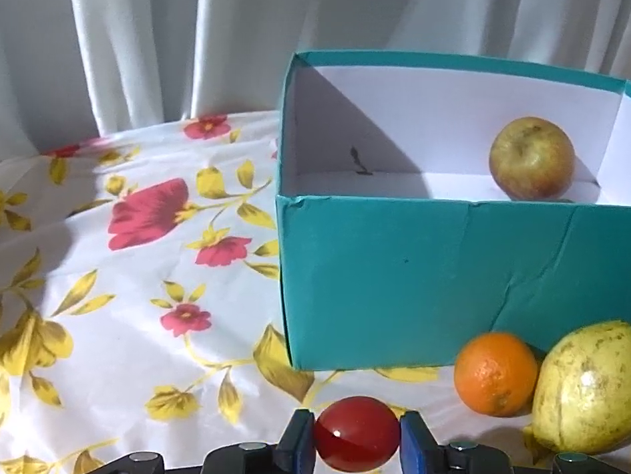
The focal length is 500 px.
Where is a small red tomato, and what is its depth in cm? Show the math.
Pixel: (356, 442)
Edge pixels: (357, 396), (357, 472)
Size in pixels = 472 - 396 = 76 px
Physical size ~ 2.1 cm
Distance = focal length * physical size / size in pixels = 500 * 2.1 / 76 = 13.8 cm
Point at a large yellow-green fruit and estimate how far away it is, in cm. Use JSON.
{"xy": [593, 390], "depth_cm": 20.4}
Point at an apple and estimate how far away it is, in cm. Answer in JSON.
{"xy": [531, 158], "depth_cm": 34.9}
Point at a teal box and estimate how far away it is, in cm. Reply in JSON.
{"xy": [487, 263], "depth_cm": 21.7}
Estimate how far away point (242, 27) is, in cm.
39.7
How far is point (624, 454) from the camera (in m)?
0.230
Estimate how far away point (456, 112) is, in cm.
37.6
